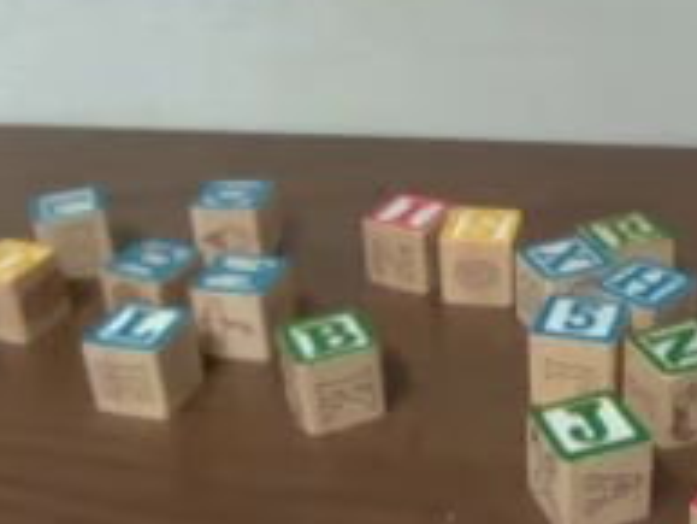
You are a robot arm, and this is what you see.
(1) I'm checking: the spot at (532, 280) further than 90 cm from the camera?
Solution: no
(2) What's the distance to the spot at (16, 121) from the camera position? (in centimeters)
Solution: 72.1 cm
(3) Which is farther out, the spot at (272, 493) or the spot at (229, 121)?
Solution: the spot at (229, 121)
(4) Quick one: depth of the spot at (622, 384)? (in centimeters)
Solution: 39.8 cm
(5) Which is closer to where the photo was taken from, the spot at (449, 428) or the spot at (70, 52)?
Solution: the spot at (449, 428)
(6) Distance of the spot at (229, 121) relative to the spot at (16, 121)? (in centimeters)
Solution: 13.6 cm
